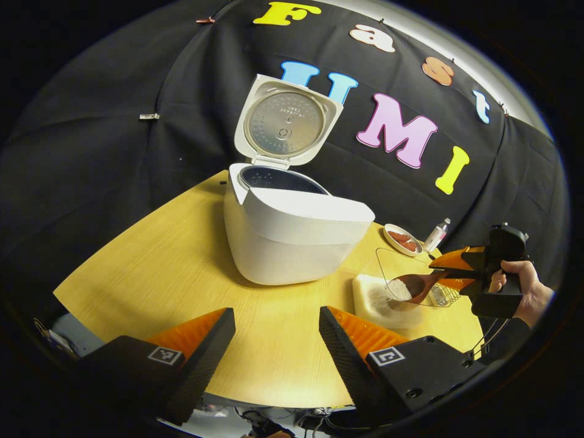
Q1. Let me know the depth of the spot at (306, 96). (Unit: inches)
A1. around 14.9 in

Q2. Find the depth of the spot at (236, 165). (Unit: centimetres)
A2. around 42.9 cm

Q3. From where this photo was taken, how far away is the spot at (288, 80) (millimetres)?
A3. around 616 mm

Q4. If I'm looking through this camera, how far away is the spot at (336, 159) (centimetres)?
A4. around 77.9 cm

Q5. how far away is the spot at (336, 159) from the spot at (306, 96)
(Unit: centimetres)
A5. around 43.0 cm

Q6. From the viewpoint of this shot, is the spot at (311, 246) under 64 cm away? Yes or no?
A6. yes

